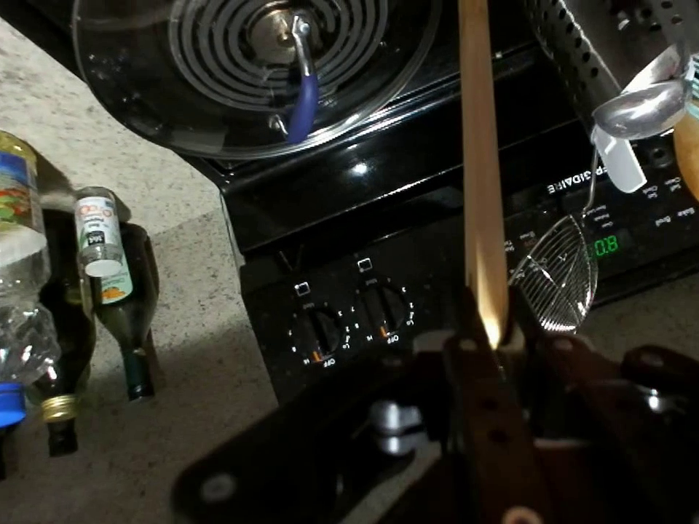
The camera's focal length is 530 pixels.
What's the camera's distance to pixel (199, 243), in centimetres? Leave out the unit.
78.3

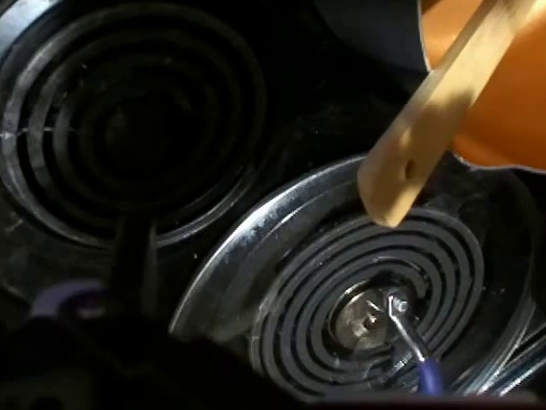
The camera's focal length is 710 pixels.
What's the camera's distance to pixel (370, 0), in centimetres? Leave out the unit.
28.2

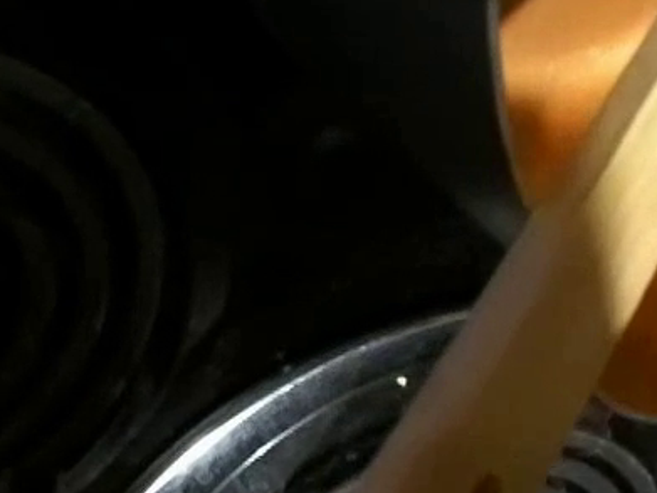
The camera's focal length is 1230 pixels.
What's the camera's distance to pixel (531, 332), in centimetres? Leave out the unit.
17.3

